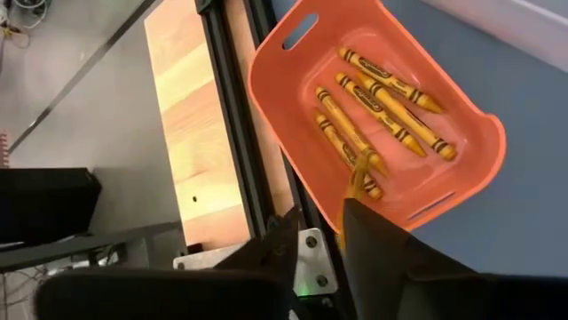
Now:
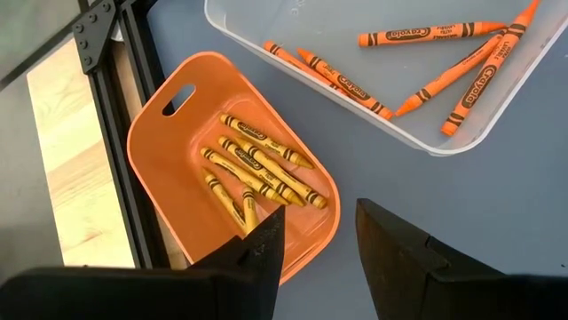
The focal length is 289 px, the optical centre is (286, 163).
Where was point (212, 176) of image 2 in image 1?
[324, 117]
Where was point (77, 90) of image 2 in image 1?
[186, 34]
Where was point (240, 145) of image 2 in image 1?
[360, 82]
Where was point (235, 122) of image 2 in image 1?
[356, 57]
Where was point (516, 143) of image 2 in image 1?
out of view
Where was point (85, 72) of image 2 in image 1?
[199, 12]
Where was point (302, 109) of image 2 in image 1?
[437, 43]
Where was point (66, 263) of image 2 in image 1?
[178, 196]
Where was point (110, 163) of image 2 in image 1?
[221, 102]
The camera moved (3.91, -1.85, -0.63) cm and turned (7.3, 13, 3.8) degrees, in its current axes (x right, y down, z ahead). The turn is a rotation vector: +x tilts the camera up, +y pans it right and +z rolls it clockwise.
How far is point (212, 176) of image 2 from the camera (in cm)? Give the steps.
Same point in image 1: (324, 117)
Lens distortion: small
Corrected for the turn = (324, 117) rotated by (-7.3, -13, -3.8) degrees = (256, 154)
Parallax in x = 256 − 212 = 44 px
Pixels from centre = 256 − 286 = -30 px
Depth = (focal length × move right − pixels from centre × move ahead) / parallax = (289 × 3.91 − (-30) × (-0.63)) / 44 = (1129.99 − 18.9) / 44 = 1111.09 / 44 = 25.3 cm
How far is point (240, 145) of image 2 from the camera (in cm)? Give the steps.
Same point in image 1: (360, 82)
Lens distortion: small
Corrected for the turn = (360, 82) rotated by (-7.3, -13, -3.8) degrees = (288, 120)
Parallax in x = 288 − 240 = 48 px
Pixels from centre = 288 − 286 = 2 px
Depth = (focal length × move right − pixels from centre × move ahead) / parallax = (289 × 3.91 − 2 × (-0.63)) / 48 = (1129.99 − (-1.26)) / 48 = 1131.25 / 48 = 23.6 cm
